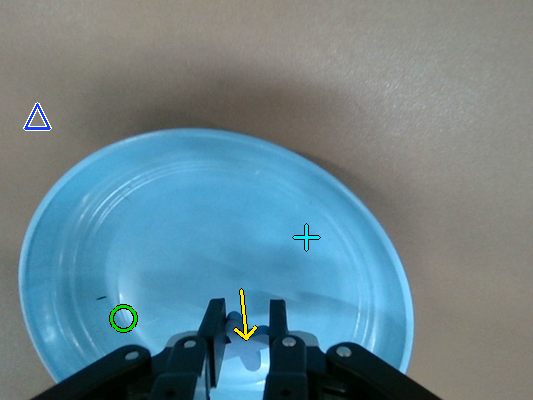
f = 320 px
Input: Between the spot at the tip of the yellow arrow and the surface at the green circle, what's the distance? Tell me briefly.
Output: Estimated: 8.3 cm.
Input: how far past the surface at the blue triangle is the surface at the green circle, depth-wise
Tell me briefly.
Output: Looks like 2.6 cm.
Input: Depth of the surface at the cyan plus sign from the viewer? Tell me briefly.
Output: About 16.0 cm.
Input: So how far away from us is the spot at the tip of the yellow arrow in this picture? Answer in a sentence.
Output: The depth is 15.3 cm.
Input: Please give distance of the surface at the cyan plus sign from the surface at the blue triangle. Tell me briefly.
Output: 14.9 cm or so.
